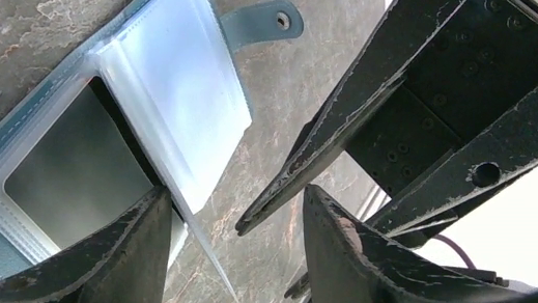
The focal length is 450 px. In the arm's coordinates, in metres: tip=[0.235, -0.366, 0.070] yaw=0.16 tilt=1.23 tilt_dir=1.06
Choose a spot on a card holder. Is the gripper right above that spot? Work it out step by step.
Card holder: pixel (132, 120)
Where the gripper would land: (130, 186)
Error right in the picture ~ 0.003 m
Error up in the picture ~ 0.026 m
Picture right, in the arm's axes = (cos(yaw), sin(yaw)) = (cos(0.16), sin(0.16)) = (0.987, 0.159)
Picture up, in the arm's axes = (-sin(yaw), cos(yaw)) = (-0.159, 0.987)
Move = error right * picture right + error up * picture up = 0.003 * (0.987, 0.159) + 0.026 * (-0.159, 0.987) = (-0.001, 0.026) m
New position = tip + move = (0.235, -0.366) + (-0.001, 0.026) = (0.234, -0.340) m
Length of the move = sqrt((-0.001)**2 + 0.026**2) = 0.026 m
Lined up (within 0.02 m)? 0.026 >= 0.02, so no
